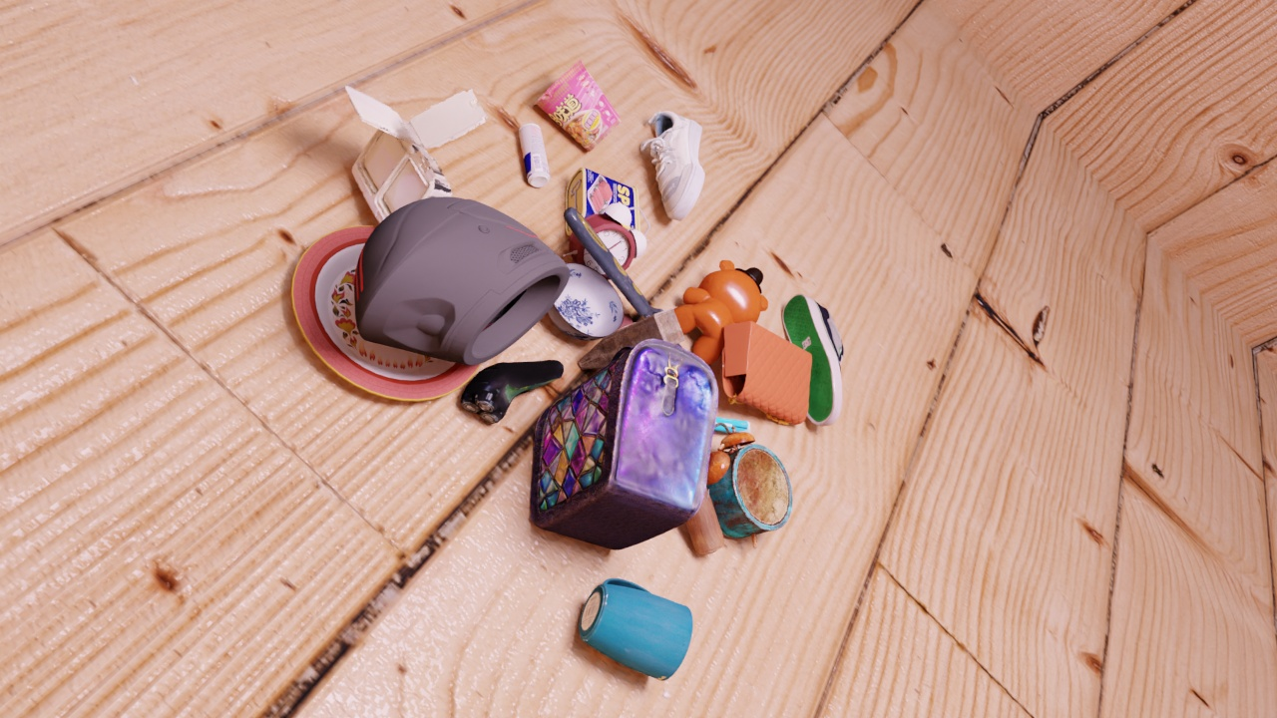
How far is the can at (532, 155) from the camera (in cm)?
130.8
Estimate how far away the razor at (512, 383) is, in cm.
108.6
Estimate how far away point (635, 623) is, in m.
0.962
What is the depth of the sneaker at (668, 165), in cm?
145.1
